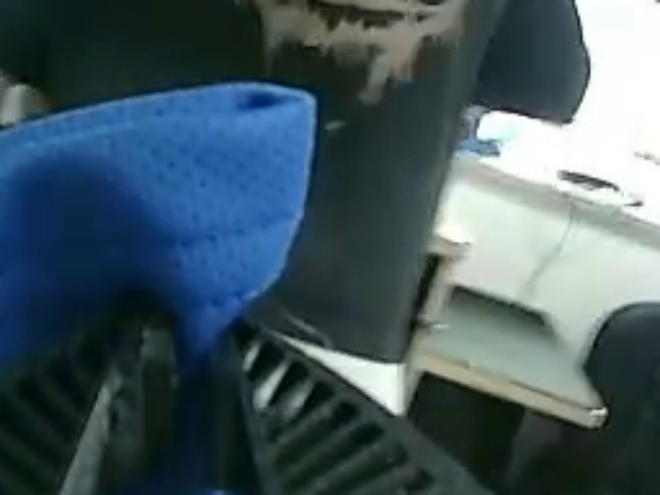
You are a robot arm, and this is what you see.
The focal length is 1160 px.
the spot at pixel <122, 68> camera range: 35.3 in.
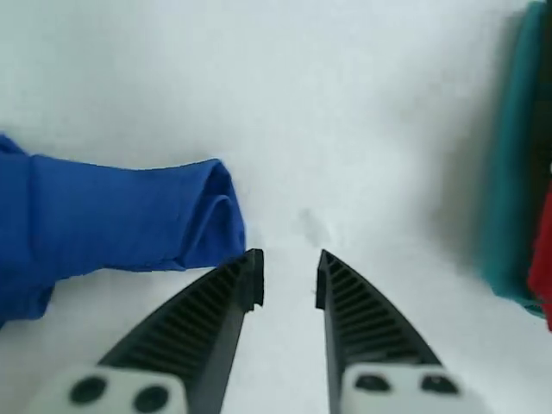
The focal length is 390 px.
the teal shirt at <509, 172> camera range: 6.8 in.
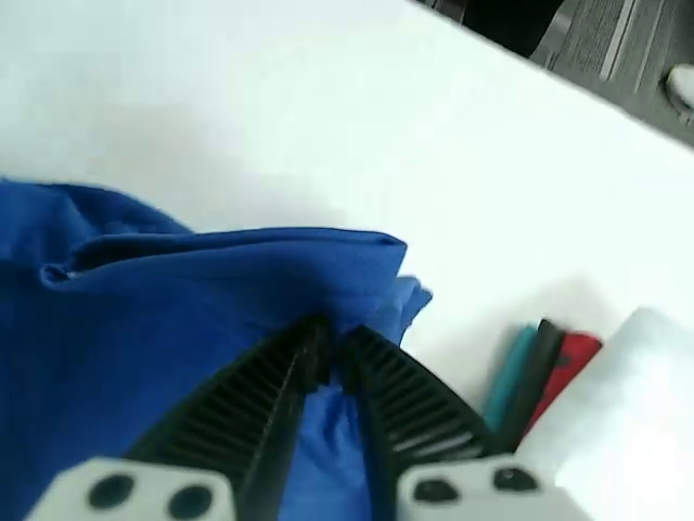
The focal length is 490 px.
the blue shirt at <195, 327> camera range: 9.1 in.
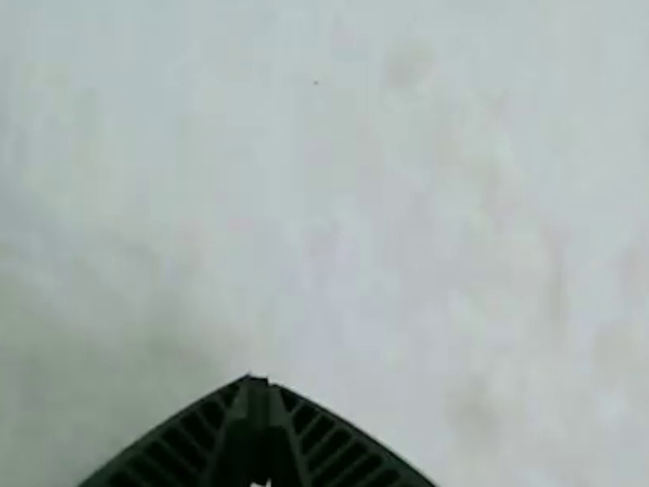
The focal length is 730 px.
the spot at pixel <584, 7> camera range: 6.8 in.
